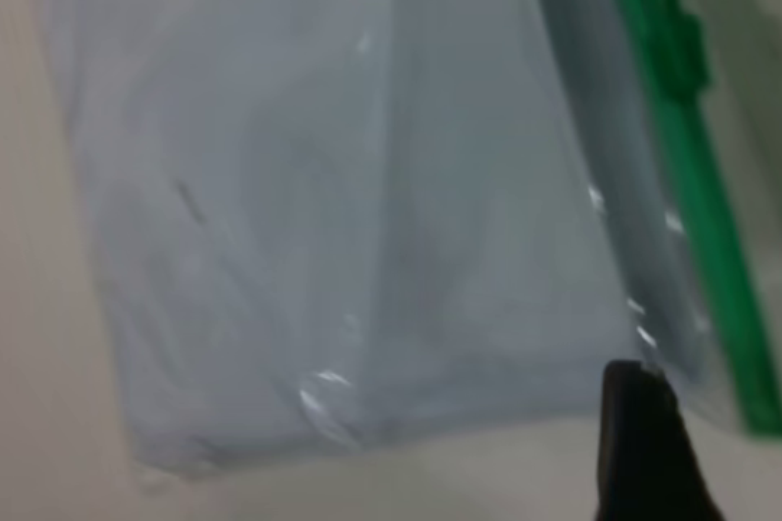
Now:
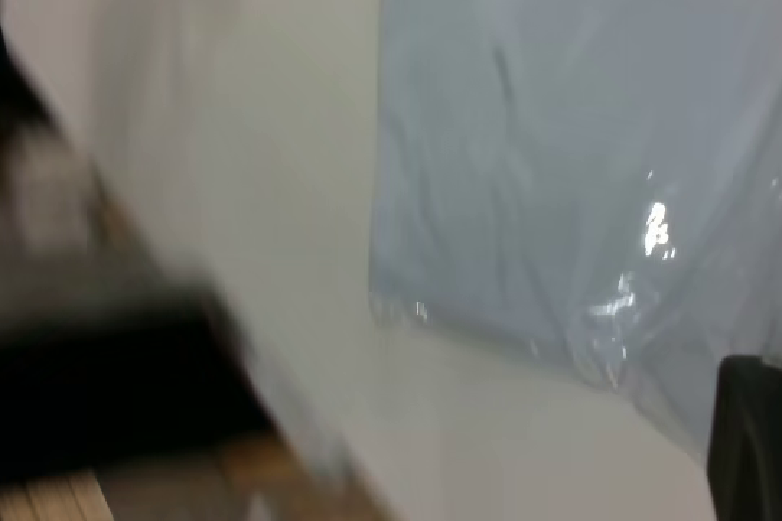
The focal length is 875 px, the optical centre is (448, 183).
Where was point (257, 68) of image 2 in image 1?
[32, 373]
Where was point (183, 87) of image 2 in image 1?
out of view
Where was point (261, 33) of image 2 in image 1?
[30, 339]
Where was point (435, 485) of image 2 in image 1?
out of view
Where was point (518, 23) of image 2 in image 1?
[233, 279]
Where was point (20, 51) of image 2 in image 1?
out of view
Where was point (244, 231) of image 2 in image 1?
out of view
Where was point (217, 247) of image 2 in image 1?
out of view
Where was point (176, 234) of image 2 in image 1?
out of view
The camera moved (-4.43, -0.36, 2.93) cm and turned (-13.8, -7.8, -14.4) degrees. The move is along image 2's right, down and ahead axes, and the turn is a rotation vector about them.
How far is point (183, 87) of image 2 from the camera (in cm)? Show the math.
Same point in image 1: out of view, so can't triangulate
Depth by eye ~ 41.4 cm
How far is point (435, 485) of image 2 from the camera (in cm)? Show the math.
Same point in image 1: out of view, so can't triangulate
Depth by eye ~ 28.1 cm
